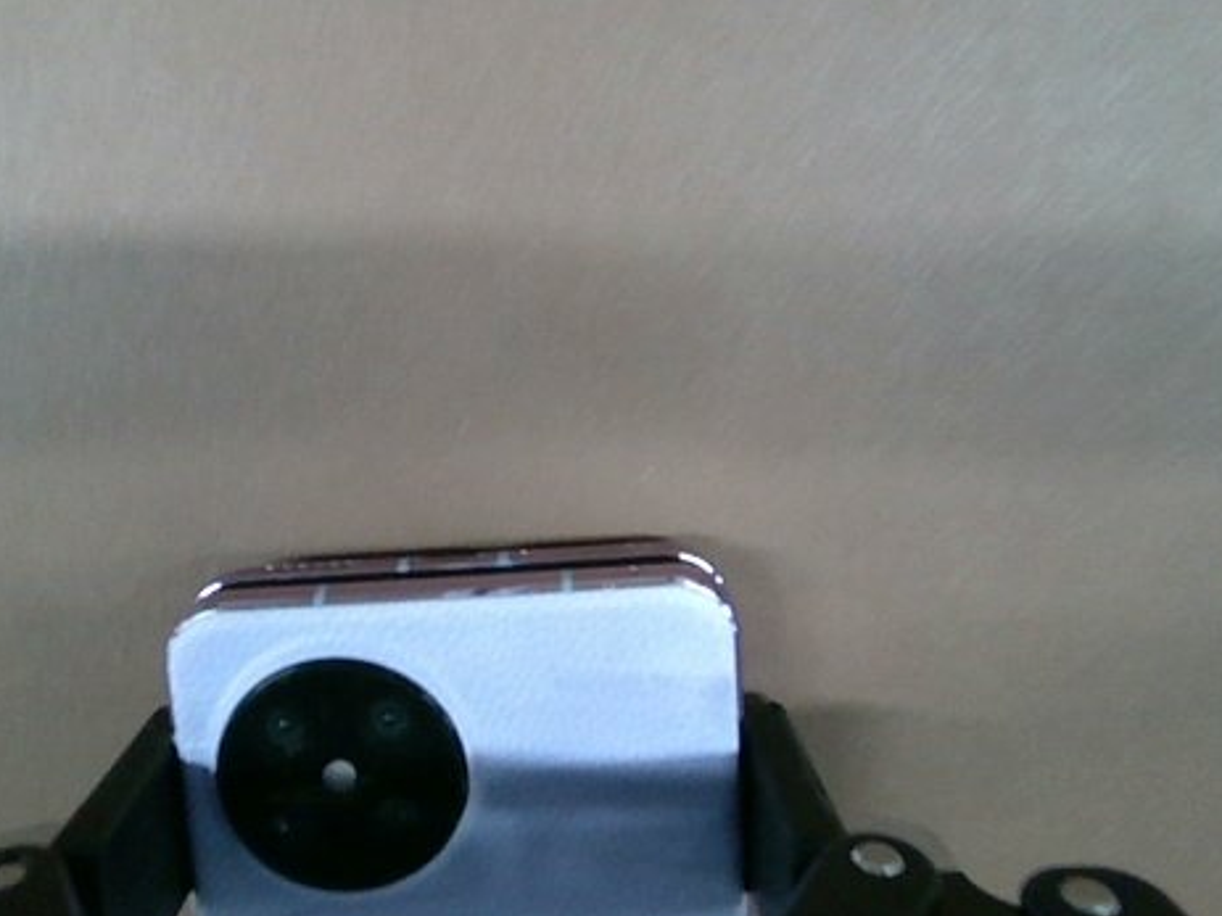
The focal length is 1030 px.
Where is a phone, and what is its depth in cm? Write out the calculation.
Position in the image: (455, 737)
Edges: (185, 775), (737, 762)
Apparent span = sqrt((737 - 185)**2 + (775 - 762)**2) = 552 px
True span ~ 7.1 cm
Depth = focal length * true span / apparent span = 1030 * 7.1 / 552 = 13.2 cm
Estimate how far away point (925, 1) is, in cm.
13.3
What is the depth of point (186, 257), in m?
0.142
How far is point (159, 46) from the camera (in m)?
0.139
